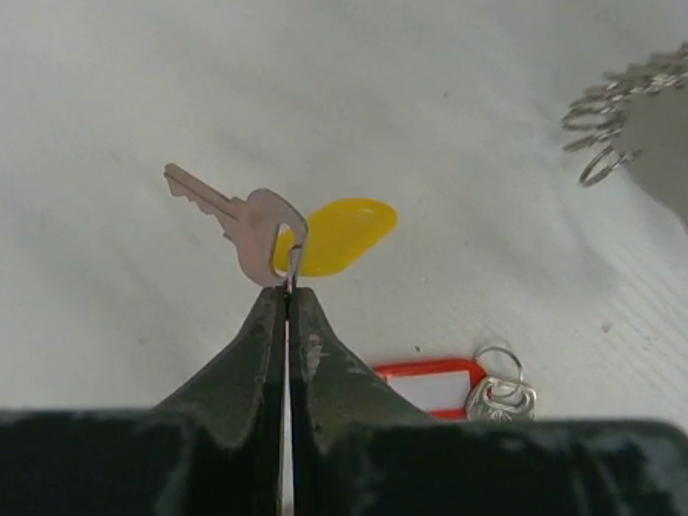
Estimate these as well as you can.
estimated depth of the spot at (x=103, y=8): 21.5 cm.
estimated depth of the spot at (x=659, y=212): 22.2 cm.
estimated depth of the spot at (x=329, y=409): 7.9 cm.
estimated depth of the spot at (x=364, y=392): 8.5 cm.
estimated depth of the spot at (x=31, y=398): 22.1 cm.
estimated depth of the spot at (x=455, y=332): 22.3 cm.
